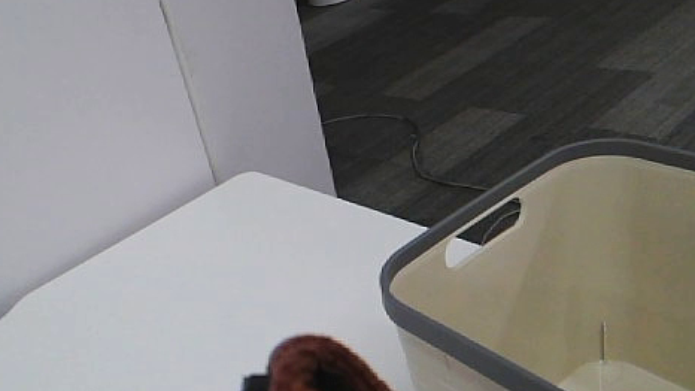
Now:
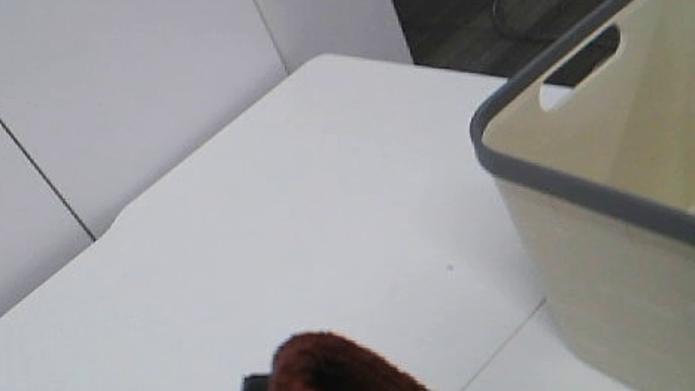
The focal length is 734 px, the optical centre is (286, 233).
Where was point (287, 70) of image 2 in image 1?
[215, 180]
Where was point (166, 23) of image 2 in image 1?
[102, 120]
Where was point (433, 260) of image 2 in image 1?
out of view
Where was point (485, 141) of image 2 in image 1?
[392, 290]
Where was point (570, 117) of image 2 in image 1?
[470, 277]
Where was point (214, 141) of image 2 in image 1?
[131, 239]
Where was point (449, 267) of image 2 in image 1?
out of view
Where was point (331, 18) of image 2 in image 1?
[263, 139]
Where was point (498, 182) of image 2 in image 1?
[400, 330]
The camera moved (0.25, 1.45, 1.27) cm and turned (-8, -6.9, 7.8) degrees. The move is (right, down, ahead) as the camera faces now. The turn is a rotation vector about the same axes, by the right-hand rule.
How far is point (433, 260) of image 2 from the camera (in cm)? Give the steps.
Match in image 1: out of view, so can't triangulate
Estimated depth ≈ 69.8 cm
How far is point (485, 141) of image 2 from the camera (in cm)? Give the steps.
Match in image 1: (392, 290)
Lens distortion: small
Without the rotation = (392, 290) rotated by (8, 6.9, -7.8) degrees = (484, 166)
Parallax in y = 166 - 141 = 25 px
Pixels from centre = 166 - 233 = -67 px
Depth = (focal length × move down - pixels from centre × move ahead) / parallax = (734 × 1.45 - (-67) × 1.27) / 25 = (1064.3 - (-85.09)) / 25 = 1149.39 / 25 = 46.0 cm
